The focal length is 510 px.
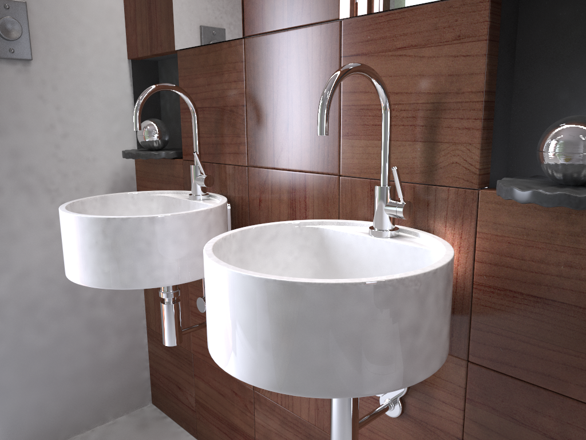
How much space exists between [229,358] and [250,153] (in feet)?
2.18

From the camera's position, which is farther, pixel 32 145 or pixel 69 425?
pixel 69 425

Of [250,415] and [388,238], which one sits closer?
[388,238]

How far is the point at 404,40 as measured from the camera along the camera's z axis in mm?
933

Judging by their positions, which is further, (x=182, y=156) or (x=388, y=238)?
(x=182, y=156)

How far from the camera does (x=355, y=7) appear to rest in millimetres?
996

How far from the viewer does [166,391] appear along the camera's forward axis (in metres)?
1.85

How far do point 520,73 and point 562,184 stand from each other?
0.26m

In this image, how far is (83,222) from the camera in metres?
1.13

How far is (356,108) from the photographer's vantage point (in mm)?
1036

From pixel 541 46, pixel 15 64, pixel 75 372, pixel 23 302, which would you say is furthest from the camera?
pixel 75 372

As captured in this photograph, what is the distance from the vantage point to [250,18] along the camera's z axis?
123cm

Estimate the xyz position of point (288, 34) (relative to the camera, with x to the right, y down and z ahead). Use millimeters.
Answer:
(-10, -417, 1144)

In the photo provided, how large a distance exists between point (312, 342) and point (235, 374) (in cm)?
15

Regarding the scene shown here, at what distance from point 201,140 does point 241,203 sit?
0.24 m

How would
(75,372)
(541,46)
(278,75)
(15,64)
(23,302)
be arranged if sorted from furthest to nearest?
(75,372), (23,302), (15,64), (278,75), (541,46)

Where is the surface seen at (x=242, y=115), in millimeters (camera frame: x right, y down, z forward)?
(-130, -269, 1305)

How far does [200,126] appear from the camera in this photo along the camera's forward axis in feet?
4.75

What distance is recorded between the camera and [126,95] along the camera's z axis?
1.72 meters

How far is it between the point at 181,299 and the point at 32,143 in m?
0.66

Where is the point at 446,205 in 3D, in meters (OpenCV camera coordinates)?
(0.28, -0.03, 0.92)

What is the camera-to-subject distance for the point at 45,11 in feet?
4.96

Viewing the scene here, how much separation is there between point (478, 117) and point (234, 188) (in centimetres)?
71
